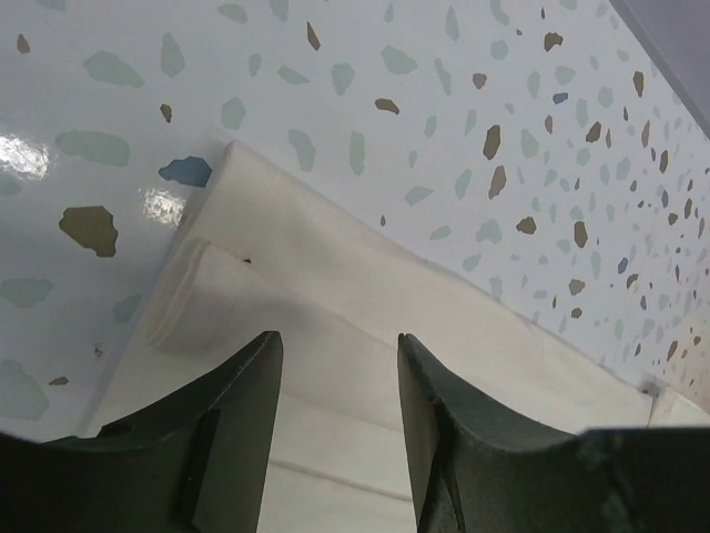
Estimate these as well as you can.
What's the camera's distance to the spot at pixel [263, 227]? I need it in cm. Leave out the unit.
17.7
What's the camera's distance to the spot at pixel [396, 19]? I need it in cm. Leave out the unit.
19.9
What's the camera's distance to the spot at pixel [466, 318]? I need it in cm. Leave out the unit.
24.8
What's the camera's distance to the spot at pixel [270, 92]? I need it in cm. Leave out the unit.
17.2
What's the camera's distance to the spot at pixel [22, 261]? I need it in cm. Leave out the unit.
13.6
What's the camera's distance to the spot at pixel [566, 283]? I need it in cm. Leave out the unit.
30.4
